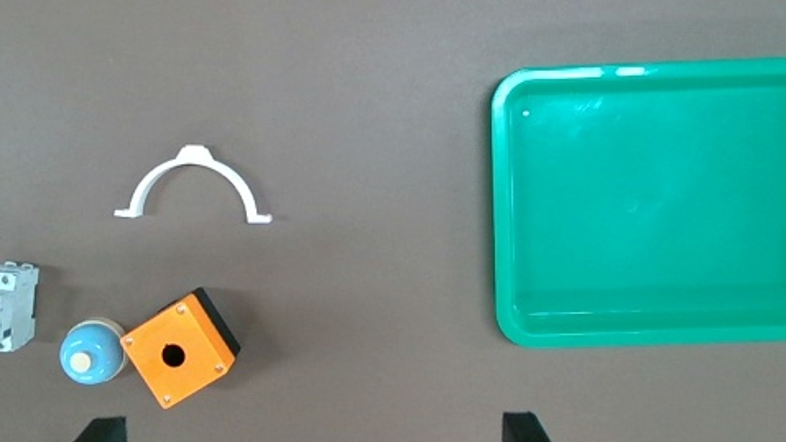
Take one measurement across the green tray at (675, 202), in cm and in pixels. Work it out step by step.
True span ≈ 26.2 cm
Edge pixels: (670, 62), (679, 342)
Span in the image = √((679 − 670)² + (342 − 62)²) = 280 px
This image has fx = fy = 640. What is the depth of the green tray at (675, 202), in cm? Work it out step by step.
Distance from the camera = focal length × true span / span in the image = 640 × 26.2 / 280 = 59.9 cm
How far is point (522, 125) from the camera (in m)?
0.613
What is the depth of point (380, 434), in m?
0.644
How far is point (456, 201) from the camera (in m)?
0.622
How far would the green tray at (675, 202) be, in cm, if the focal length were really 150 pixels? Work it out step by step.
Distance from the camera = focal length × true span / span in the image = 150 × 26.2 / 280 = 14.0 cm
